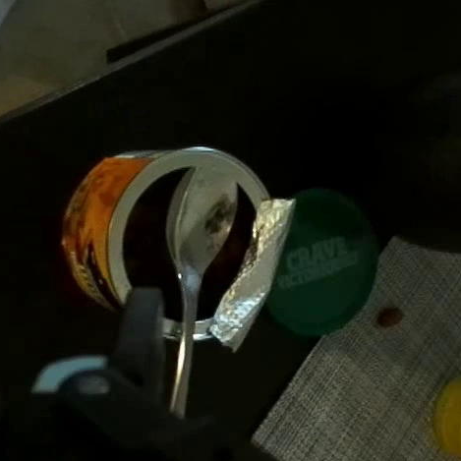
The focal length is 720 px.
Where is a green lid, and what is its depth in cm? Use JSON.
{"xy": [326, 260], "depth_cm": 43.2}
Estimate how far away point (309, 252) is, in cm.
42.5
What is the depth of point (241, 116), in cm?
39.9
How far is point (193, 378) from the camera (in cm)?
40.0
